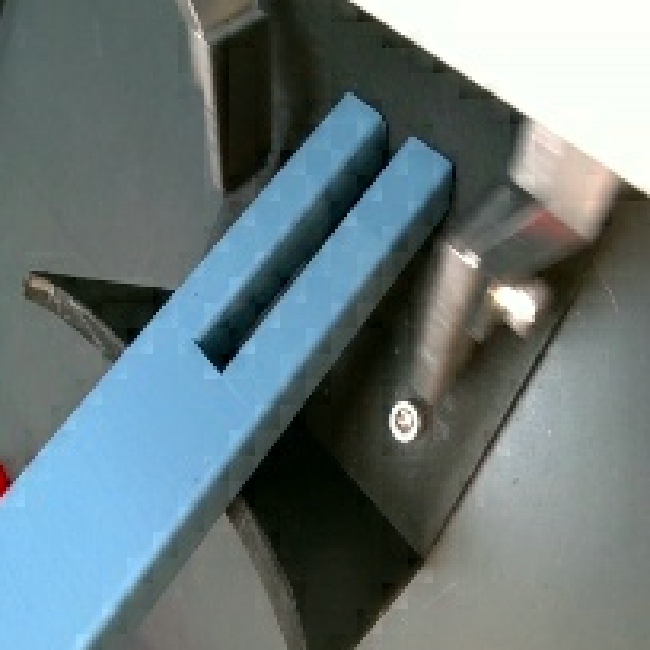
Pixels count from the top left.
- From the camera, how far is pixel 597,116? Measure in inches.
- Pixel 597,116 sits about 2.7 inches away.
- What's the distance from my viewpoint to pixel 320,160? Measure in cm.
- Close to 14.8 centimetres.
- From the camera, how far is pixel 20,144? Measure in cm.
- 28.0 centimetres, roughly.
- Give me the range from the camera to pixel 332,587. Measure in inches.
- 4.8 inches or so.
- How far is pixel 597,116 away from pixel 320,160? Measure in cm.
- 8.9 centimetres
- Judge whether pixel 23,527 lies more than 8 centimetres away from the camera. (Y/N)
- Y.
